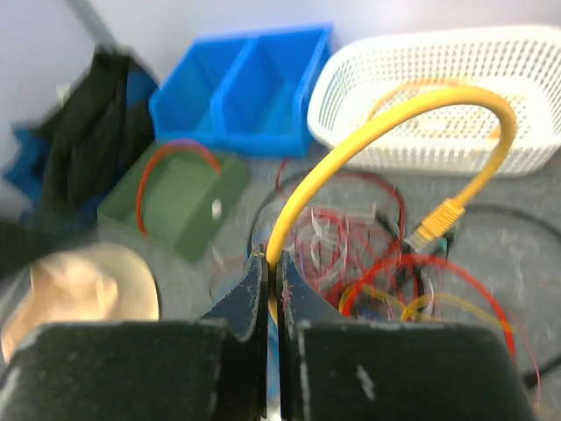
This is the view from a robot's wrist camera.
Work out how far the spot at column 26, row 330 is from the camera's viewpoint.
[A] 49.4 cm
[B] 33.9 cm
A

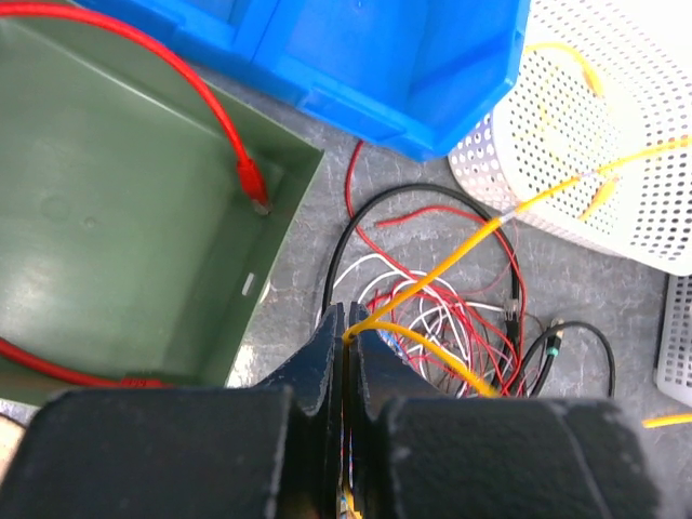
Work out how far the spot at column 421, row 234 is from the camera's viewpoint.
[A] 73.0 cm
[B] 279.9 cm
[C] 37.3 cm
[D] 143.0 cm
C

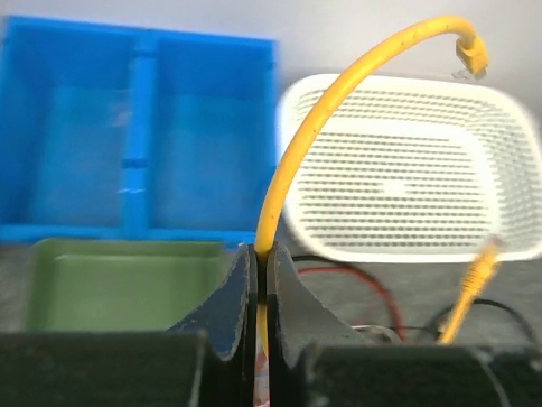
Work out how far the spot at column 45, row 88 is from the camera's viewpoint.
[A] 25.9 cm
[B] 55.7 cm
B

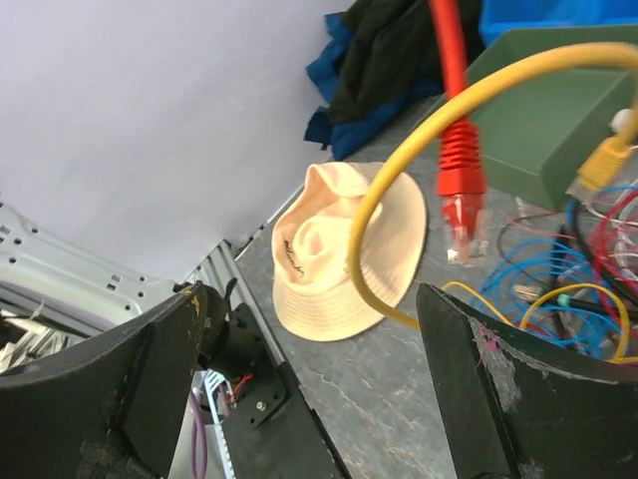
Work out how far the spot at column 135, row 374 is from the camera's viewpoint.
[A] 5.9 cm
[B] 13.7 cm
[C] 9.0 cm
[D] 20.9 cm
C

